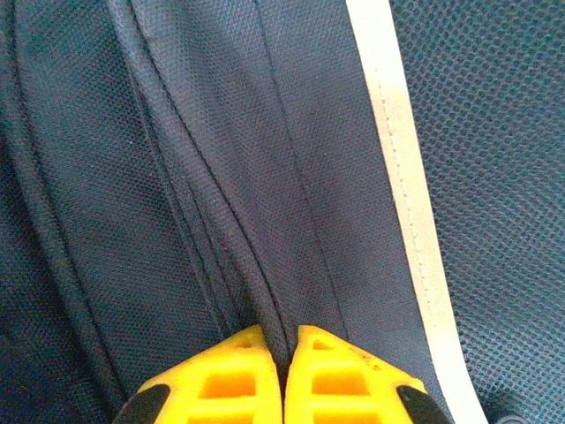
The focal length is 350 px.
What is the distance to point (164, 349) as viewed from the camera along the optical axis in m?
0.10

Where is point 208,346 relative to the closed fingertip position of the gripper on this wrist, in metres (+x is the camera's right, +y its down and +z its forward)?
(-0.022, 0.003, 0.007)

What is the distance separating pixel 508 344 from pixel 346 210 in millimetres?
61

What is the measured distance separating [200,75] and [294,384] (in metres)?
0.07

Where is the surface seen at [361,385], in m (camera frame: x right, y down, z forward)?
(0.015, 0.033, 0.067)

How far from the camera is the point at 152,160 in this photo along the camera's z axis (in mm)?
94

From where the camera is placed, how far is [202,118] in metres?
0.09

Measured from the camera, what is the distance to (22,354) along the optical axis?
97 millimetres

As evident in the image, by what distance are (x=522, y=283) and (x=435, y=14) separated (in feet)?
0.25

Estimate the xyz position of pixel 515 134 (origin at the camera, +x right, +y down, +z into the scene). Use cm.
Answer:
(6.2, -2.2, 9.2)

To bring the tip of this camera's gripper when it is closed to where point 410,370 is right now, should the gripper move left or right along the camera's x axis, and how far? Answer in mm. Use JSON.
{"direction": "right", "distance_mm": 39}

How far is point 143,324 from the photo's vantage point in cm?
10.1

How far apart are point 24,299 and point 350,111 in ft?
0.34

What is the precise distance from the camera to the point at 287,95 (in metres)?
0.10

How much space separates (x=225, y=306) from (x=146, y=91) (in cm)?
5.8

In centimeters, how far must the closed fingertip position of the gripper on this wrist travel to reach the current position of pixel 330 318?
1.8

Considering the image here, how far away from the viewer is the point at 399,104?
0.09m

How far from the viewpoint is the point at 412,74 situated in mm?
92

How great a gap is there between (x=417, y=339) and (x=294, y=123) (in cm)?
7.5

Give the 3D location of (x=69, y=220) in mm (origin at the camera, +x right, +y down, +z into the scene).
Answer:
(-61, 1, 99)

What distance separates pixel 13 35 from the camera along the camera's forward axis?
0.10 meters
